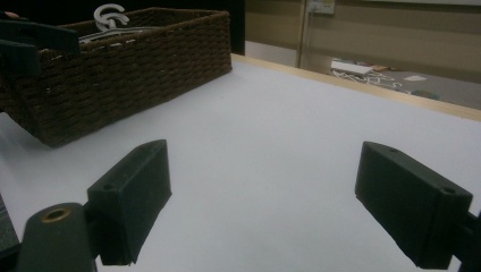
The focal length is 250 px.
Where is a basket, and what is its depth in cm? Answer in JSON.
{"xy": [133, 70], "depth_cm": 37.9}
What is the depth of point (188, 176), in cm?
28.5
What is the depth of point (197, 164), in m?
0.300
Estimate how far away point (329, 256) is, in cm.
20.1
